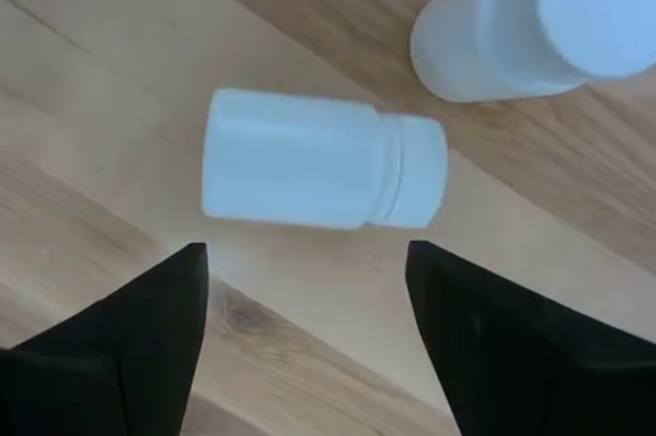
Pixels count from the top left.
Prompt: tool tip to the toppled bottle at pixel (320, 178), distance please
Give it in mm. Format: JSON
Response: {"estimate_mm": 31}

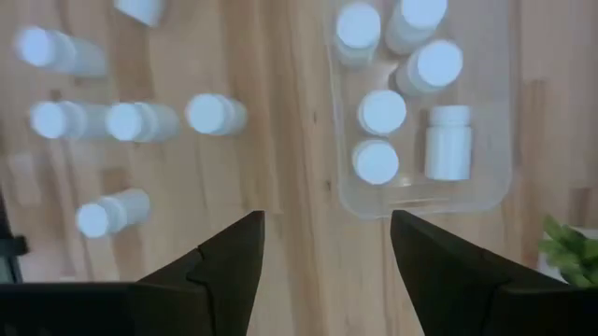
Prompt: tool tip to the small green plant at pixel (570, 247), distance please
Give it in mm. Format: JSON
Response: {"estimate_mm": 237}

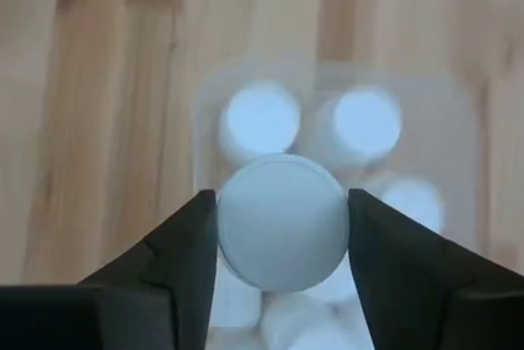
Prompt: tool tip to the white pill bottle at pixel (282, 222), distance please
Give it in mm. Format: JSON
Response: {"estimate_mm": 9}

